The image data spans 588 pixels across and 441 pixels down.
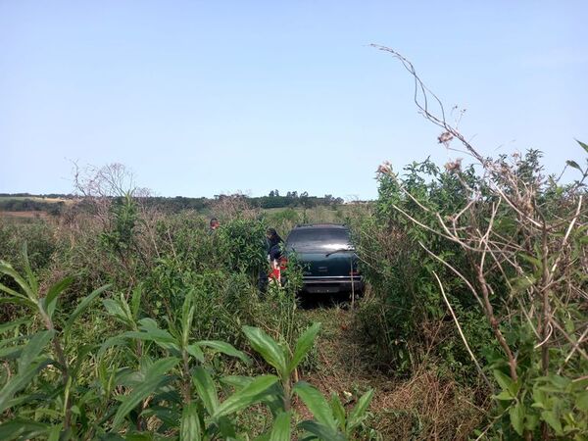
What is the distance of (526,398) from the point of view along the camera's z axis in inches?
67.4

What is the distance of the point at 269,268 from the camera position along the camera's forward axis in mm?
7191

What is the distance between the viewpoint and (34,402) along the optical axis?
6.43ft

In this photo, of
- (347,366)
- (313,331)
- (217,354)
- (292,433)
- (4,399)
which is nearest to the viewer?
(4,399)

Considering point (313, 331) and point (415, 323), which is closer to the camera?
point (313, 331)

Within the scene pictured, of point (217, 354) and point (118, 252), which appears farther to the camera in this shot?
point (118, 252)

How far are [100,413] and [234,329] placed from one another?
12.4 ft

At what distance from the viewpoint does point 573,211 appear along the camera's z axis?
213cm

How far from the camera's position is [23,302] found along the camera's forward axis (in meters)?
1.56

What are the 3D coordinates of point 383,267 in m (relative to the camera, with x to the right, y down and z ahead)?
(1.09, 0.57, 5.77)

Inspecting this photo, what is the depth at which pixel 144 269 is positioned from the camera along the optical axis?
6285mm

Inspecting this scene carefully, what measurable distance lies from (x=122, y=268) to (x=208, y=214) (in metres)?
8.71

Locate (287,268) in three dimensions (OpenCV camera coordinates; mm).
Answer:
(-86, 643, 6418)

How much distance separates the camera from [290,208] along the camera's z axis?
2289cm

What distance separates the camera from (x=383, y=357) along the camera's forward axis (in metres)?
5.76

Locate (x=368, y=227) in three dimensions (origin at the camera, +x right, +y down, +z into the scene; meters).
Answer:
(1.07, 0.10, 6.75)

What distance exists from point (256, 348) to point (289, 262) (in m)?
4.92

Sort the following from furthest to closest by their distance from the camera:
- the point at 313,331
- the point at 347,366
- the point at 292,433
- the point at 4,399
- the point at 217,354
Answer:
1. the point at 347,366
2. the point at 217,354
3. the point at 292,433
4. the point at 313,331
5. the point at 4,399

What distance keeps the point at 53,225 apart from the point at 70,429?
1228 centimetres

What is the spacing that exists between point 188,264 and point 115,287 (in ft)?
3.65

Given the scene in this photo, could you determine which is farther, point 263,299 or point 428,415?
point 263,299

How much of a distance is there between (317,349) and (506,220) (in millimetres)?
4659

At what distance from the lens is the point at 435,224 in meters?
4.88
